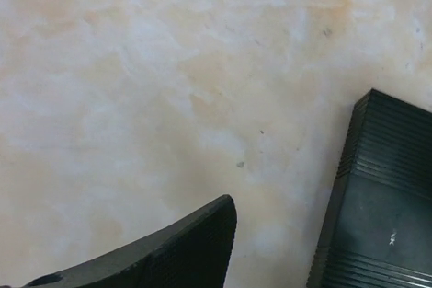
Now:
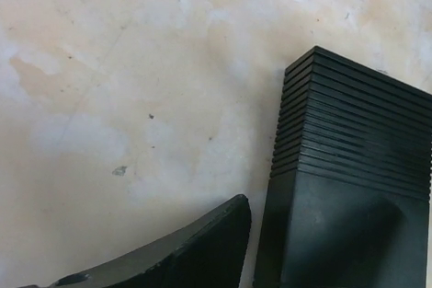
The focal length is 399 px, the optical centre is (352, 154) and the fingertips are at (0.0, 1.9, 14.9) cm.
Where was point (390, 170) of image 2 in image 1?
[422, 181]
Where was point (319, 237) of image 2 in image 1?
[360, 221]
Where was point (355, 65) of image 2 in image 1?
[402, 103]
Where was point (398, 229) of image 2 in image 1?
[423, 224]
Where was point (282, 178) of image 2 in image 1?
[341, 178]
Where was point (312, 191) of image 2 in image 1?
[360, 189]
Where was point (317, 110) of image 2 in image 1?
[369, 133]
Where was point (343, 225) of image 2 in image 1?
[379, 215]
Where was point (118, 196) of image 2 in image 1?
[238, 181]
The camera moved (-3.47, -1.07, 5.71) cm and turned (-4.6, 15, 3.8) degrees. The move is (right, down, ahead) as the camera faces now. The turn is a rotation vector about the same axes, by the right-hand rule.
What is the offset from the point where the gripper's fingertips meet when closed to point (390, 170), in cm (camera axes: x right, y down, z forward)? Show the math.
Match in image 1: (422, 181)
Lens distortion: small
Without the rotation = (422, 181) rotated by (4.6, -15, -3.8) degrees = (317, 147)
Shift in x = 317 - 390 = -73 px
Pixels from centre = 317 - 352 = -35 px
Depth = (focal length × move right - pixels from centre × move ahead) / shift = (399 × (-3.47) - (-35) × 5.71) / (-73) = (-1384.53 - (-199.85)) / (-73) = -1184.68 / (-73) = 16.2 cm
Right of the camera = (x - centre x) × depth / focal length = (390 - 352) × 16.2 / 399 = 1.5 cm
Down from the camera = (y - centre y) × depth / focal length = (170 - 154) × 16.2 / 399 = 0.6 cm
From the fingertips = (right, down, depth) - fingertips = (1.5, 0.6, 16.2) - (0.0, 1.9, 14.9) = (1.5, -1.3, 1.3) cm
If I closed now, would that point be between the fingertips? no
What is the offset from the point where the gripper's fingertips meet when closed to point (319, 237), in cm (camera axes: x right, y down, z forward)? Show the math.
Match in image 1: (360, 221)
Lens distortion: small
Without the rotation = (360, 221) rotated by (4.6, -15, -3.8) degrees = (258, 193)
Shift in x = 258 - 319 = -61 px
Pixels from centre = 258 - 352 = -94 px
Depth = (focal length × move right - pixels from centre × move ahead) / shift = (399 × (-3.47) - (-94) × 5.71) / (-61) = (-1384.53 - (-536.74)) / (-61) = -847.79 / (-61) = 13.9 cm
Right of the camera = (x - centre x) × depth / focal length = (319 - 352) × 13.9 / 399 = -1.1 cm
Down from the camera = (y - centre y) × depth / focal length = (237 - 154) × 13.9 / 399 = 2.9 cm
From the fingertips = (right, down, depth) - fingertips = (-1.1, 2.9, 13.9) - (0.0, 1.9, 14.9) = (-1.1, 1.0, -1.0) cm
If I closed now, would that point be between the fingertips? yes
